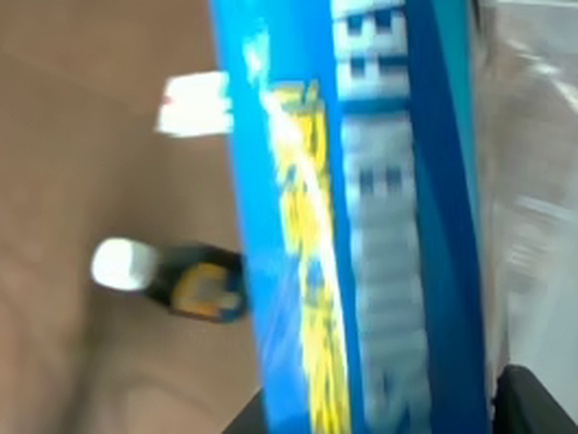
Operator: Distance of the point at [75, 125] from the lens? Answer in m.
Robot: 0.806
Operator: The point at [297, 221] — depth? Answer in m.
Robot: 0.064
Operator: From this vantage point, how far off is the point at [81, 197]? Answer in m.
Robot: 0.753
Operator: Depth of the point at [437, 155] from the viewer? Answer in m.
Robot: 0.061
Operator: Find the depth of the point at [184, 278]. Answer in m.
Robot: 0.491
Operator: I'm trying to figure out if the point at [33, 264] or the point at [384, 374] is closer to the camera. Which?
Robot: point at [384, 374]
